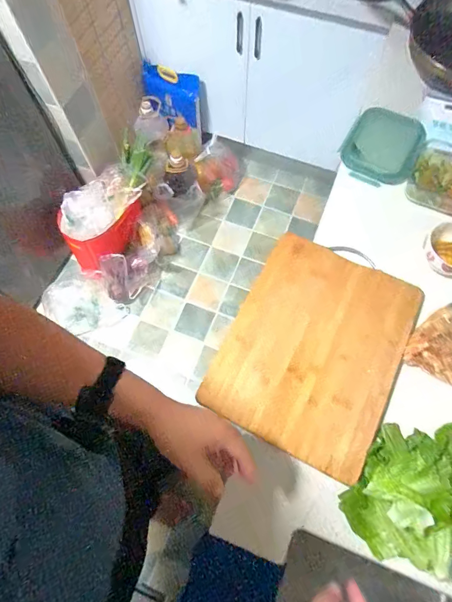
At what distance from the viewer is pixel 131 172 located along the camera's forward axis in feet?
4.563

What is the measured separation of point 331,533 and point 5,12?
1.415 metres

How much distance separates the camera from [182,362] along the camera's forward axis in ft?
4.883

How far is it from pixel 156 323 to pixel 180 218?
0.483 m

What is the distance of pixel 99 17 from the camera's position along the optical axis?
1.294 meters

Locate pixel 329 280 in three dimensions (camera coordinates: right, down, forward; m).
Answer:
(0.201, -0.040, 0.685)

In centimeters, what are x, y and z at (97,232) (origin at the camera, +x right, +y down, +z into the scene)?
(-48.0, -25.5, 132.3)

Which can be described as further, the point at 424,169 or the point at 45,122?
the point at 45,122

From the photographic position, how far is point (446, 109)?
864 mm

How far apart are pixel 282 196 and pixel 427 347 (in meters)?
1.292

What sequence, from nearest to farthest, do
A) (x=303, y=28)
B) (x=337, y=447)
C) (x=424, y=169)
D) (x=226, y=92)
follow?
(x=337, y=447) < (x=424, y=169) < (x=303, y=28) < (x=226, y=92)

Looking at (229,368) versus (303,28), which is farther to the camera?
(303,28)

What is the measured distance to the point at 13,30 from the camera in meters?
0.989

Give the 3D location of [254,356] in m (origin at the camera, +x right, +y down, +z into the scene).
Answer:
(0.052, 0.102, 0.644)

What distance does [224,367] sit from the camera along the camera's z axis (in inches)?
25.18

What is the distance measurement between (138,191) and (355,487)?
50.03 inches

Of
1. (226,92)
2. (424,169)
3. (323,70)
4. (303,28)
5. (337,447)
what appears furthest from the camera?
(226,92)

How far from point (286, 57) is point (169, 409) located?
1447 millimetres

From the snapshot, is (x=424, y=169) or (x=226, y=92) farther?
(x=226, y=92)

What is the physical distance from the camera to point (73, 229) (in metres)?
1.328

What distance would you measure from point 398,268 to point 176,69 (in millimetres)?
1278

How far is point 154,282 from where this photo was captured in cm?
155.1

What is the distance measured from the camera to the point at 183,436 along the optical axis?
0.433 metres
